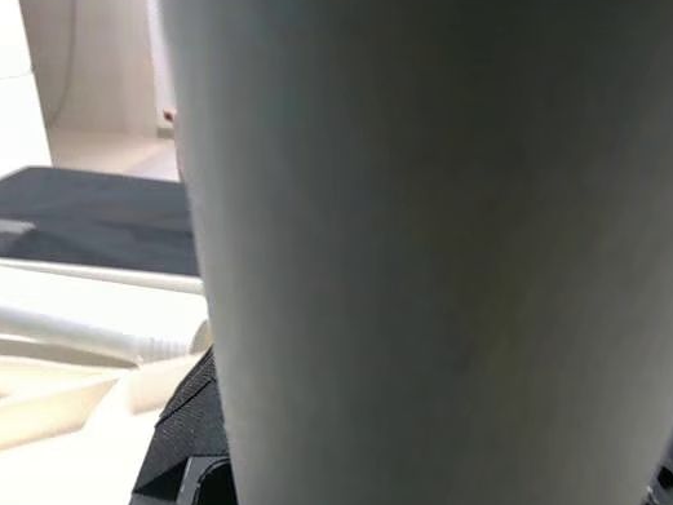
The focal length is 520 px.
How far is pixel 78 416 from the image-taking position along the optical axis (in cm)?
29.9

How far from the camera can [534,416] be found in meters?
0.047

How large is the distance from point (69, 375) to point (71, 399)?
0.032m

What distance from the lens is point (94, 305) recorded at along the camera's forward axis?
0.351m

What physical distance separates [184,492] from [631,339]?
52mm

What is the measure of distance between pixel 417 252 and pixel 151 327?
0.324 metres

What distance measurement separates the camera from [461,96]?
3.6cm

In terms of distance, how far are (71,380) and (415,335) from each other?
1.114 feet

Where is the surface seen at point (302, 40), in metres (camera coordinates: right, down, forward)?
(-0.002, -0.016, 0.038)

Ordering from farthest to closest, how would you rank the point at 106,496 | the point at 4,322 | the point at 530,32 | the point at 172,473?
the point at 4,322, the point at 106,496, the point at 172,473, the point at 530,32

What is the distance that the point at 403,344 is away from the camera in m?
0.045

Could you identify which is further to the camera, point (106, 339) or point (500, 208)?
point (106, 339)

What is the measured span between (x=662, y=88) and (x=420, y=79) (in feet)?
0.056

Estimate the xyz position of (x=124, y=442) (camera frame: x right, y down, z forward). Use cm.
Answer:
(-12.2, 10.9, 29.2)

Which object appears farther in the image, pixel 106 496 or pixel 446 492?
pixel 106 496

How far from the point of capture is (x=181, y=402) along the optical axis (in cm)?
7.4

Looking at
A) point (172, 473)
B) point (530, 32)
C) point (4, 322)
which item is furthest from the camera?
point (4, 322)

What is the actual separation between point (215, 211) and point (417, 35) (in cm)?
2.5

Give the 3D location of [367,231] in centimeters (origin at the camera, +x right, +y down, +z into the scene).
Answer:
(0.3, -0.2, 4.2)

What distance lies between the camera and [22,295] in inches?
13.86

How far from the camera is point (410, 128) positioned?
0.038m

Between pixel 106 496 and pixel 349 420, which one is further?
pixel 106 496

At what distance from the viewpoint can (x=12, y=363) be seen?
32.9 cm
